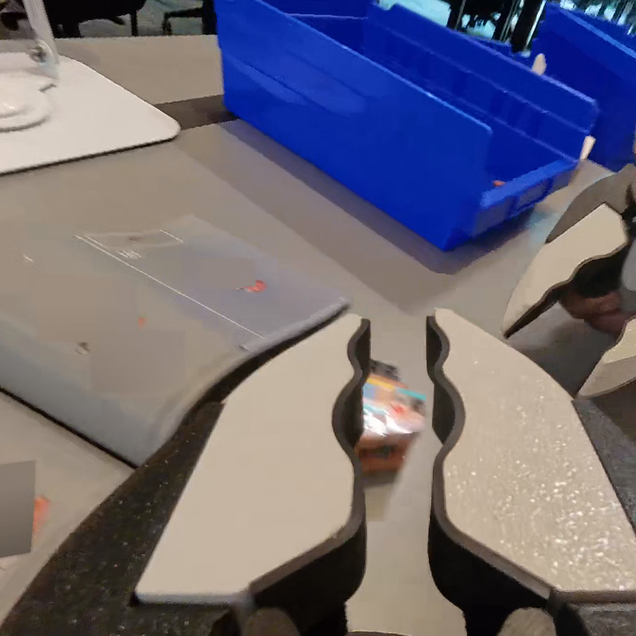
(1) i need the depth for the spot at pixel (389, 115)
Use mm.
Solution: Approximately 374 mm
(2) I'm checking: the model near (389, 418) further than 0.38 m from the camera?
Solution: Nope
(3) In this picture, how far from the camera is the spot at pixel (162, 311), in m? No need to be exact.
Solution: Approximately 0.25 m
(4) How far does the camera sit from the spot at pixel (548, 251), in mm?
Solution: Approximately 260 mm
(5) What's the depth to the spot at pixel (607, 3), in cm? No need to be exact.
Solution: Approximately 470 cm
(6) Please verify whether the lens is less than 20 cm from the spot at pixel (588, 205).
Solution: Nope
